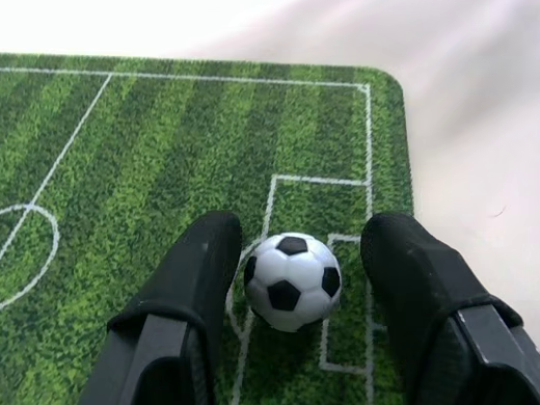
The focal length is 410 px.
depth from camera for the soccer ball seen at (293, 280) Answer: 9.4 cm
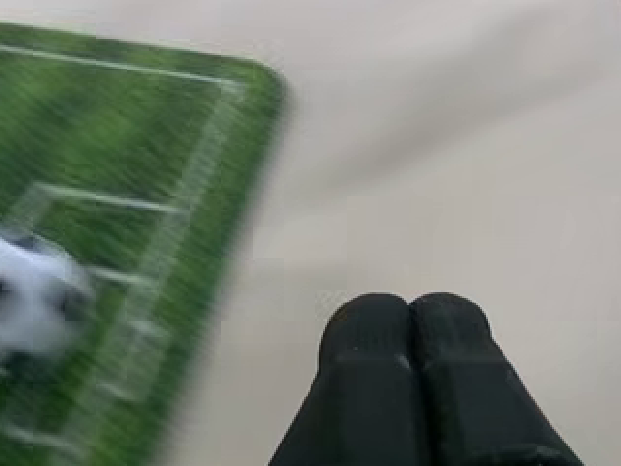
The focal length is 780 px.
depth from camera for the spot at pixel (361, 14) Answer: 23.0 cm
